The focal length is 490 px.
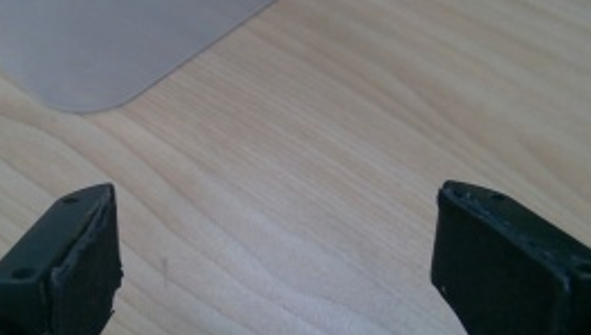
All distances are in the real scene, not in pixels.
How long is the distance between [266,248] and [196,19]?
0.399ft

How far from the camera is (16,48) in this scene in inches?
7.82

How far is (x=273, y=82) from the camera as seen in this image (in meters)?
0.211

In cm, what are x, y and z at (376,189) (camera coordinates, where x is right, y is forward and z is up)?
(2.9, 18.5, -0.8)

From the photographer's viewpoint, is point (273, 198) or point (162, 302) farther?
point (273, 198)

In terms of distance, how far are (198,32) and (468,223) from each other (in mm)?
168

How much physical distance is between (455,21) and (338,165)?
0.118 metres

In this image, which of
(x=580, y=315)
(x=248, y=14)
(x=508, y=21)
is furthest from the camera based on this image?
(x=508, y=21)

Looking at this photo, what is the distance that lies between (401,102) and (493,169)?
0.149 ft

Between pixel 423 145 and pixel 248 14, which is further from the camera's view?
pixel 248 14

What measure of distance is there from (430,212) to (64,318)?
0.473 feet

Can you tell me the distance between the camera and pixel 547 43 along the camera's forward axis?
10.12 inches

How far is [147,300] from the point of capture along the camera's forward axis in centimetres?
14.6

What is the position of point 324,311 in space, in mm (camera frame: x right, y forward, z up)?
(9, 154, -45)

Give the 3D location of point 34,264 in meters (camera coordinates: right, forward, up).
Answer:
(-0.037, 0.065, -0.014)

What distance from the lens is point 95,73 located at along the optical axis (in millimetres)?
198

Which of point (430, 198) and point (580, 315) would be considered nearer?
point (580, 315)

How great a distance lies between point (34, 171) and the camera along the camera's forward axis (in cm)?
16.5

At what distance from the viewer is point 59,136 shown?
176 mm

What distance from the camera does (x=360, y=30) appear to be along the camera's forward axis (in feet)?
0.795

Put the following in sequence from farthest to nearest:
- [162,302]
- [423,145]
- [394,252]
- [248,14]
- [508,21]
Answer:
[508,21], [248,14], [423,145], [394,252], [162,302]

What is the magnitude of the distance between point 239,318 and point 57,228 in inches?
3.29

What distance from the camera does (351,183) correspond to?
185 mm
